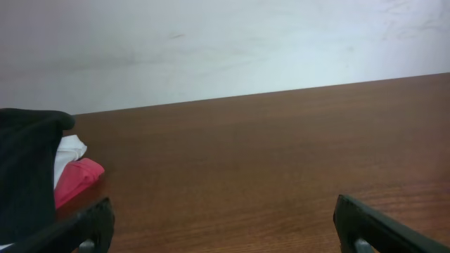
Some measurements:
Horizontally, the dark fabric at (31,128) is offset from the gripper to the left.
Depth-wise, along the approach, the dark fabric lies in front of the fingers by two hundred twenty-three millimetres.
